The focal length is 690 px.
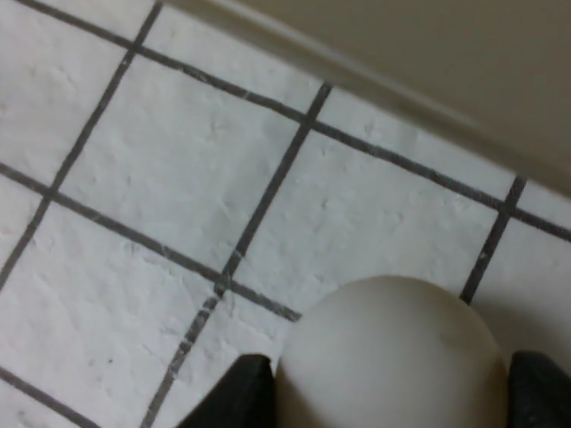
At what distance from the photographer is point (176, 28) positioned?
169mm

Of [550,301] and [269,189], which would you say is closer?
[550,301]

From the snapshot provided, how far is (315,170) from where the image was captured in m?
0.152

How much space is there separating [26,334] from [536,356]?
4.33 inches

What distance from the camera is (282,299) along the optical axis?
0.147m

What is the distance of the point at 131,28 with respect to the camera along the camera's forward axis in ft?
0.565

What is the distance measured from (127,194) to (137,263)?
0.054 feet

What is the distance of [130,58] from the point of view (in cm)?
17.0

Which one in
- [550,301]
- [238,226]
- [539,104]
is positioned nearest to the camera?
[539,104]

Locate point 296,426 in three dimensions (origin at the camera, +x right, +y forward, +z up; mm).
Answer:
(2, 106, -33)

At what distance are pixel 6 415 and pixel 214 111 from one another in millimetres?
80

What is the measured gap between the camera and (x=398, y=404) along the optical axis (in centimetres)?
9.9

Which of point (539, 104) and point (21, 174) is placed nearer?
point (539, 104)

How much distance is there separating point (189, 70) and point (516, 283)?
89 mm

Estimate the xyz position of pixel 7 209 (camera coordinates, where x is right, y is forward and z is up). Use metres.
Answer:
(-0.063, 0.169, 0.001)

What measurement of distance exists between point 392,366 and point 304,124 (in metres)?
0.069

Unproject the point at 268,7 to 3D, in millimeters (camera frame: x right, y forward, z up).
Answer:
(-1, 60, 18)

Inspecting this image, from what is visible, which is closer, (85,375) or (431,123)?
(431,123)

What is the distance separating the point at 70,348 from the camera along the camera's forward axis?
0.513ft

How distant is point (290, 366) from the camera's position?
11.1 centimetres

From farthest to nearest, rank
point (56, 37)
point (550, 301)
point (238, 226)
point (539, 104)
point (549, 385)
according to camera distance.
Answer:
point (56, 37)
point (238, 226)
point (550, 301)
point (549, 385)
point (539, 104)

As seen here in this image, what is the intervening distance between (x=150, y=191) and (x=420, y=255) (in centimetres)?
6.3

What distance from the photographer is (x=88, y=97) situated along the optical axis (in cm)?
17.1
